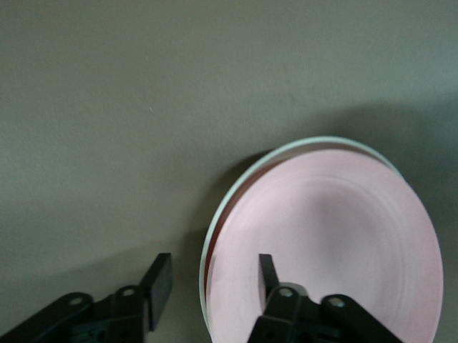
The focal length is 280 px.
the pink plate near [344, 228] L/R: Right
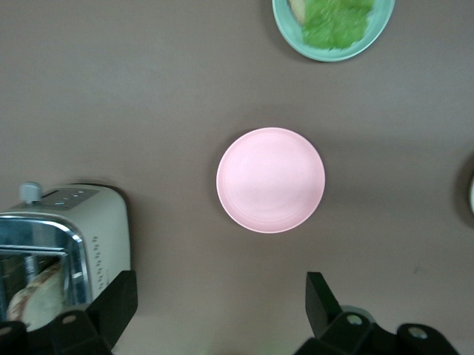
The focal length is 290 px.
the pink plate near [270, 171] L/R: Right
